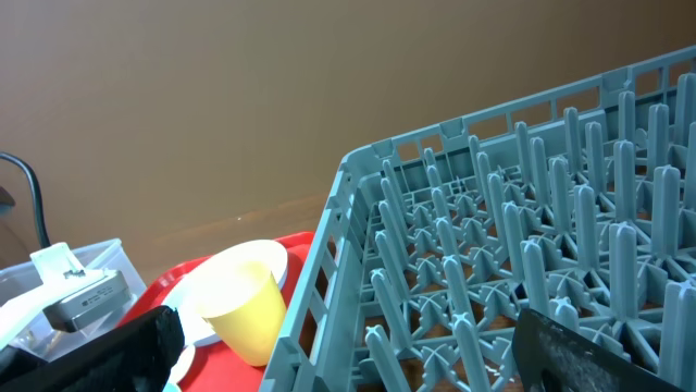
true distance pixel (394,82) to pixel (214,285)	40.4cm
straight-line distance pixel (358,297) to pixel (638,206)	28.3cm
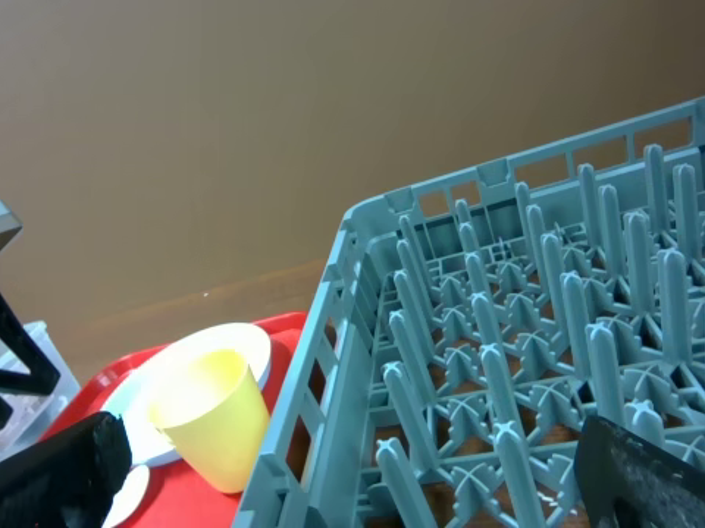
true distance pixel (254,236) to pixel (128,241)	19.9cm
straight-line distance pixel (429,475) to pixel (382,235)	27.0cm
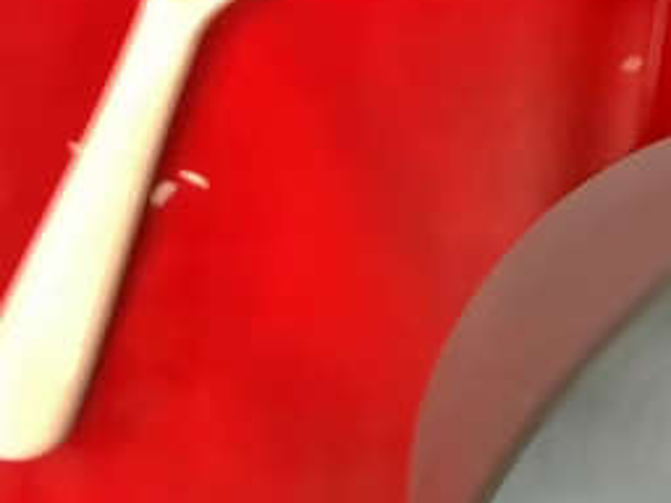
true distance pixel (373,459) to pixel (528,98)	10.5cm
straight-line distance pixel (216,72) to pixel (307,58)	2.2cm
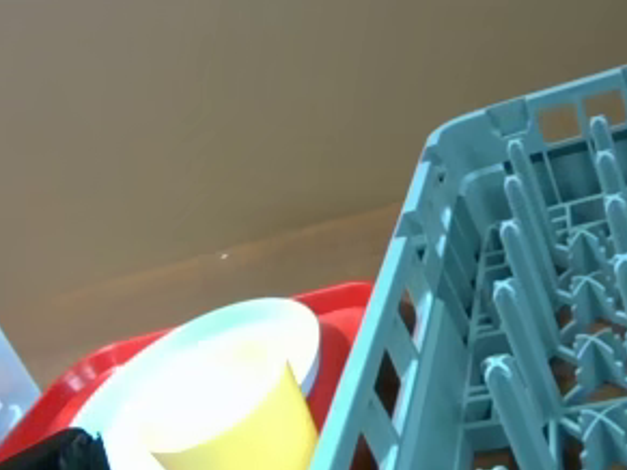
true distance pixel (455,72) to pixel (238,404)	37.0cm
straight-line distance pixel (360,374) to pixel (380,1)	39.4cm
